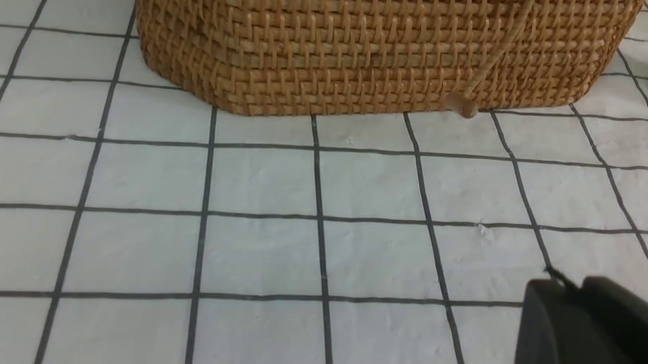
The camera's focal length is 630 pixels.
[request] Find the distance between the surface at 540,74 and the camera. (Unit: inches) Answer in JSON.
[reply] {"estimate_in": 12.5}
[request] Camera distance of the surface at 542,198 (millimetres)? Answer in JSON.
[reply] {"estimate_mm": 290}
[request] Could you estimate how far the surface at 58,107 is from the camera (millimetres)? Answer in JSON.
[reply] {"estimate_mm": 287}
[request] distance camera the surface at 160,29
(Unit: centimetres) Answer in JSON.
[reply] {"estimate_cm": 28.9}
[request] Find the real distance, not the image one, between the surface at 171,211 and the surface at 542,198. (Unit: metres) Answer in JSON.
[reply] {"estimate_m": 0.164}
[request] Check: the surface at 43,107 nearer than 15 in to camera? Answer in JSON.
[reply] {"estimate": true}
